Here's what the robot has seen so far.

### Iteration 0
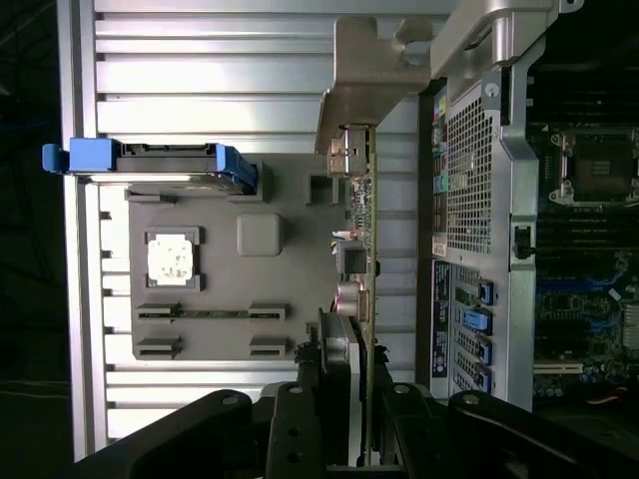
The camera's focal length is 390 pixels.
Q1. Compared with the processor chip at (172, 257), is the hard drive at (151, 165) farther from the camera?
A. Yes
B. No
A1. B

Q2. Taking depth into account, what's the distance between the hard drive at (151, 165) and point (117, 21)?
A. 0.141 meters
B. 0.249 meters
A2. B

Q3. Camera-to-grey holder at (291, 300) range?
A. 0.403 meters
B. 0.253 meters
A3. A

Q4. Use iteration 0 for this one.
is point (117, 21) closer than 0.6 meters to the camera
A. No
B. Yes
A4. B

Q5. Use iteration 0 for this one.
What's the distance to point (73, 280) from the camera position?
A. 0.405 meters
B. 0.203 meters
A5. A


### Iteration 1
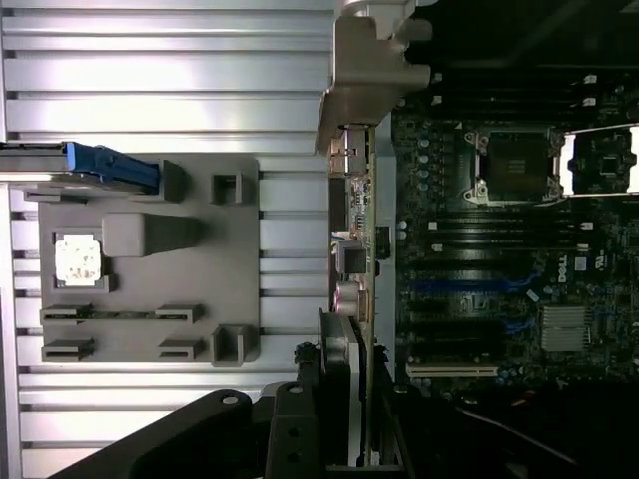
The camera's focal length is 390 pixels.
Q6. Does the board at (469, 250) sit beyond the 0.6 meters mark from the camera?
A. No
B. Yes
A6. A

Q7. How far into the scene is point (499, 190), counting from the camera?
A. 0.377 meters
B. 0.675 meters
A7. A

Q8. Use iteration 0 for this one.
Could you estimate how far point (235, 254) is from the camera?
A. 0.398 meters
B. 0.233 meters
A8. A

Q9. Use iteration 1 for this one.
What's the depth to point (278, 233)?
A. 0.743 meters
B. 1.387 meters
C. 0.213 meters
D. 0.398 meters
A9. D

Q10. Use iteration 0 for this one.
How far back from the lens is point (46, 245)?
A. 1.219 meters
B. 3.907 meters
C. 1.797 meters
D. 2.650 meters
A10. A

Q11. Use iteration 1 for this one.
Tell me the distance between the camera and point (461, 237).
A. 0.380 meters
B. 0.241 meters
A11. A

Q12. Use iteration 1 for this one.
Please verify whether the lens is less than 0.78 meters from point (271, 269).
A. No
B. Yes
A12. B

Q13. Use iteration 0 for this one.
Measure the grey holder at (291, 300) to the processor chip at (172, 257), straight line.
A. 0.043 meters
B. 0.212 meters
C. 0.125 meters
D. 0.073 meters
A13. C

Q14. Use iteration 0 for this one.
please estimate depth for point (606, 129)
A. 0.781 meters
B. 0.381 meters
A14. B

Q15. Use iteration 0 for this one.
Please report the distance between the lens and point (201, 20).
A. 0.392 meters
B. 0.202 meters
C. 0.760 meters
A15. A

